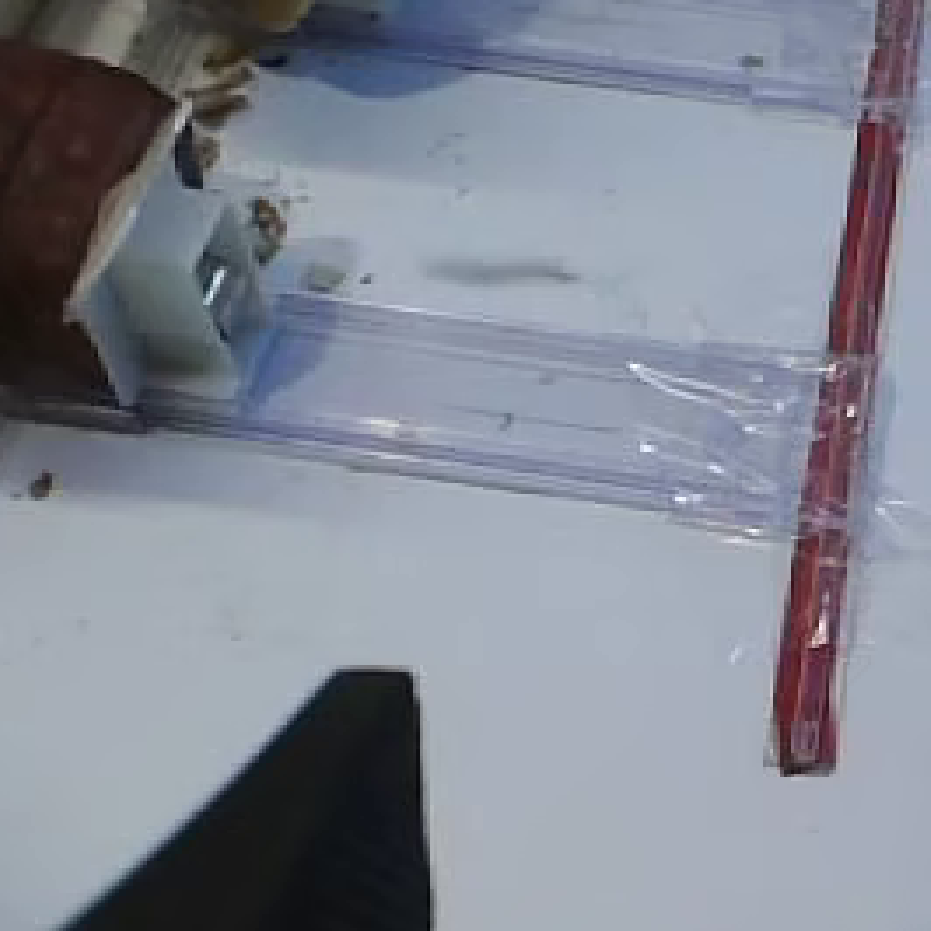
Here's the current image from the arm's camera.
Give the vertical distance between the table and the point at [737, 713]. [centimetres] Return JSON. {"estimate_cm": 0.0}
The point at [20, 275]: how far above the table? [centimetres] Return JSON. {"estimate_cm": 4.9}
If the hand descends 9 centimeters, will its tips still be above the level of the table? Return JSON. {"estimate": true}
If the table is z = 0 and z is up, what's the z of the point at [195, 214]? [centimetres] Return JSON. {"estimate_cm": 4.6}
